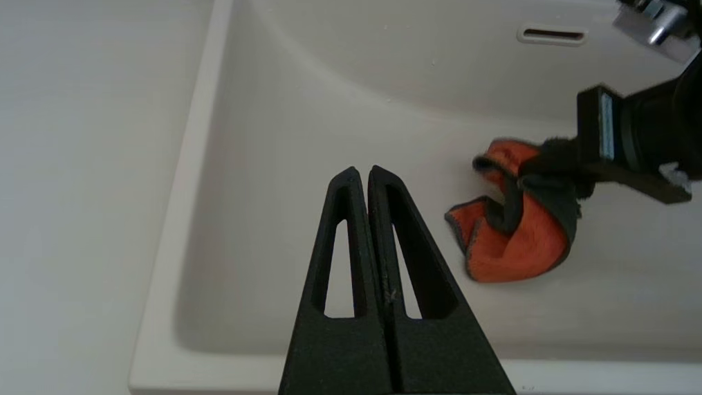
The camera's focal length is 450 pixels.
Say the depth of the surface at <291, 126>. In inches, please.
The camera is 16.2 in from the surface at <291, 126>.
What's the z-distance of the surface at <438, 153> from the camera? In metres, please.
I'd say 0.461 m.
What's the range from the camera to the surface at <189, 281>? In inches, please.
Roughly 8.8 in from the viewpoint.
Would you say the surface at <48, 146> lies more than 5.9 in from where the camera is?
Yes
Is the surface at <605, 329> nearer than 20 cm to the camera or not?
No
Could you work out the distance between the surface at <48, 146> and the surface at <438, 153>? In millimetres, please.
My estimate is 347 mm.
